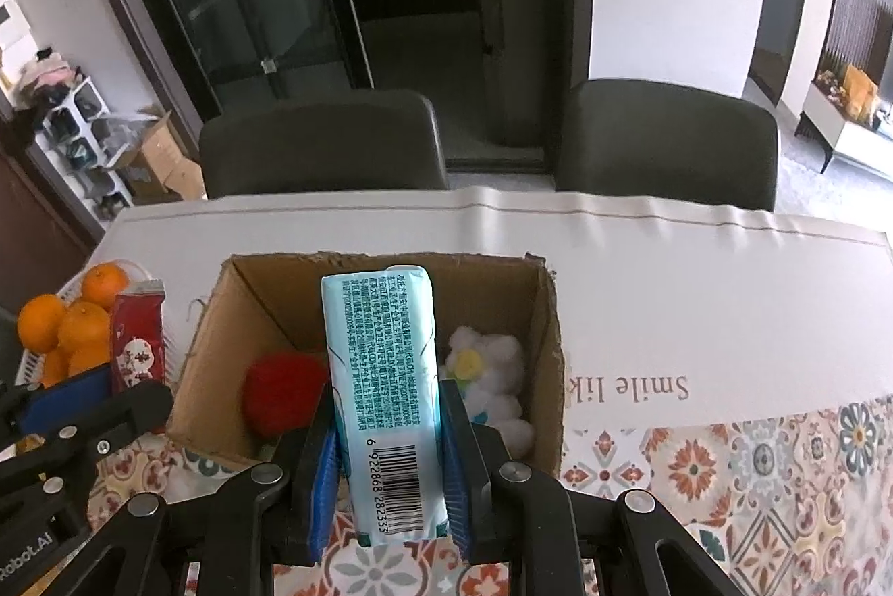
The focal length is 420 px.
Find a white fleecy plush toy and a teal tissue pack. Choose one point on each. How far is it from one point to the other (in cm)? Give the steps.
White fleecy plush toy: pixel (484, 365), depth ≈ 29.6 cm
Teal tissue pack: pixel (379, 316), depth ≈ 9.5 cm
Gap across the image ≈ 8.9 cm
Depth gap = 29.6 − 9.5 = 20.1 cm
Total distance = √(gap across the image² + depth gap²) = √(8.9² + 20.1²) = 22.0 cm
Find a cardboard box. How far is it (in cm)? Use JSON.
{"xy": [263, 307], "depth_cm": 35.3}
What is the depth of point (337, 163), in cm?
54.5
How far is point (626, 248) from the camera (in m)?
0.422
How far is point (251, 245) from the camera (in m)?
0.535
